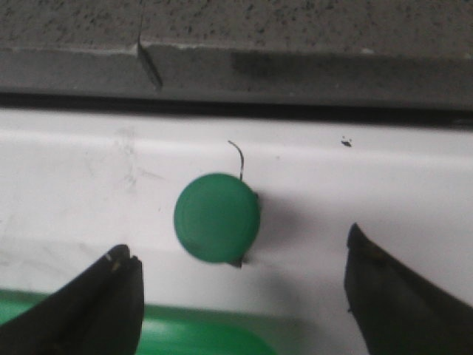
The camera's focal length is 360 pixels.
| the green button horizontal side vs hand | Left. |
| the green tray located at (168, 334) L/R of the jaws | Left. |
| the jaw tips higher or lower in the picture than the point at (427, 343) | Higher. |
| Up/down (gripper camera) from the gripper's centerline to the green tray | Down. |
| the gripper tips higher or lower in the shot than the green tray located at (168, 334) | Higher. |
